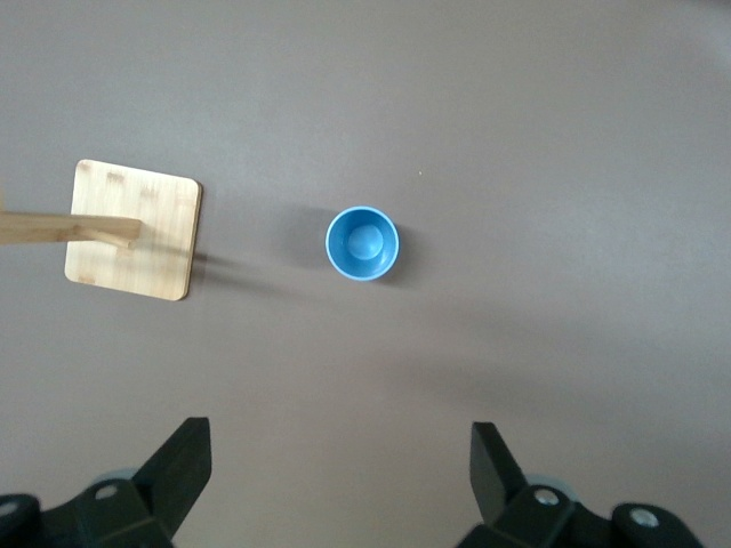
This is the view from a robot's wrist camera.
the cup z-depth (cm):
56.8
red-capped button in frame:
No
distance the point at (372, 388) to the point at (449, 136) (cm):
34.7
